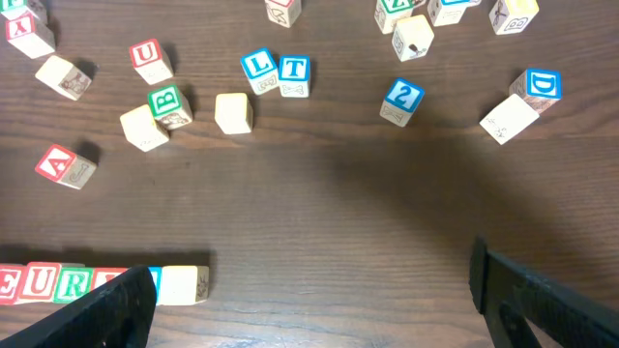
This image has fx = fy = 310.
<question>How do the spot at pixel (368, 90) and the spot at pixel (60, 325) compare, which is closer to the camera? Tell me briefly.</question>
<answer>That's the spot at pixel (60, 325).</answer>
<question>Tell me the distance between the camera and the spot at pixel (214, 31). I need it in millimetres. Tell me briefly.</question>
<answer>Roughly 369 mm from the viewpoint.</answer>
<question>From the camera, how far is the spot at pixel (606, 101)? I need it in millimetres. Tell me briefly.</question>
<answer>Somewhere near 316 mm.</answer>
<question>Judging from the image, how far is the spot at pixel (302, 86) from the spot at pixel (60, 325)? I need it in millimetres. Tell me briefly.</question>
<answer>Straight line: 282 mm.</answer>
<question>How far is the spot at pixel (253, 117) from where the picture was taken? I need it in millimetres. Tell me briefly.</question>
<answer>The camera is 331 mm from the spot at pixel (253, 117).</answer>
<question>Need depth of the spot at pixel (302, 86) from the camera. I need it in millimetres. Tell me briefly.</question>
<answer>I'd say 314 mm.</answer>
